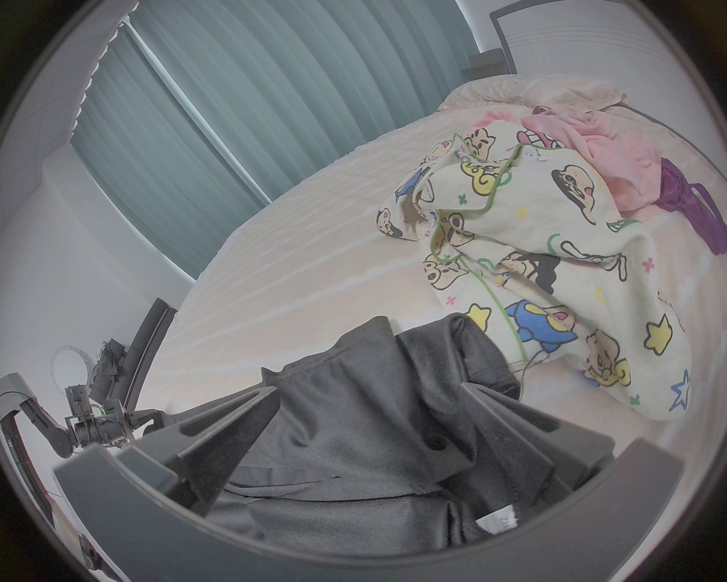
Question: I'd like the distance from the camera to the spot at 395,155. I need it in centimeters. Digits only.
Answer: 47.1

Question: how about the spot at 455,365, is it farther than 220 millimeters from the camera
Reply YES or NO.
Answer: NO

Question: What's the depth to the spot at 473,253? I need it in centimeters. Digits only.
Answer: 14.6

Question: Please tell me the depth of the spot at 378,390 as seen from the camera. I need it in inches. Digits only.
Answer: 4.5

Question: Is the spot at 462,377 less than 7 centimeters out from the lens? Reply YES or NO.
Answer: NO

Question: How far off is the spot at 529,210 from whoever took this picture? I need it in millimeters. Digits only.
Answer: 93

